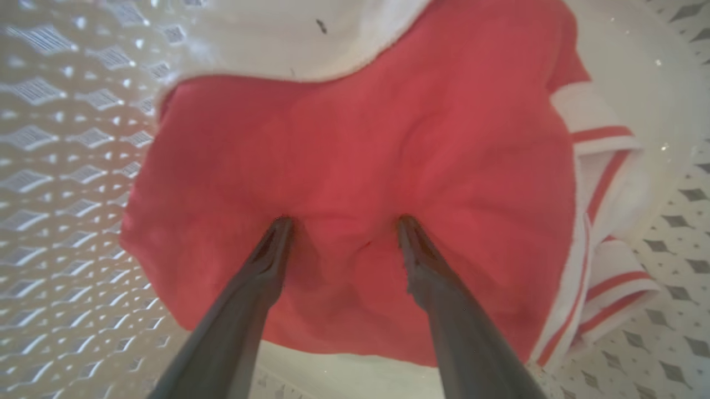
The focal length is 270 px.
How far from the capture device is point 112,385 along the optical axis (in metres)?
0.120

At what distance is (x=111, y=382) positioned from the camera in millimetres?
119

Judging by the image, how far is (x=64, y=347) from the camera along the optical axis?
0.099 m

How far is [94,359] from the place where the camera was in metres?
0.112

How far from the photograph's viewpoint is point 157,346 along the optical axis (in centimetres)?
14.2

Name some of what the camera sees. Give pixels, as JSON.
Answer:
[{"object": "clothing", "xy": [355, 139]}]

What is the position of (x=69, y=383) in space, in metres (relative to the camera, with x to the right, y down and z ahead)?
(-0.117, 0.080, 0.103)

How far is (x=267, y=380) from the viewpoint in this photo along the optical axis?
0.567 feet

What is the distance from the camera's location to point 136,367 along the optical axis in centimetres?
13.0

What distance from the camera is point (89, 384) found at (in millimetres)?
111
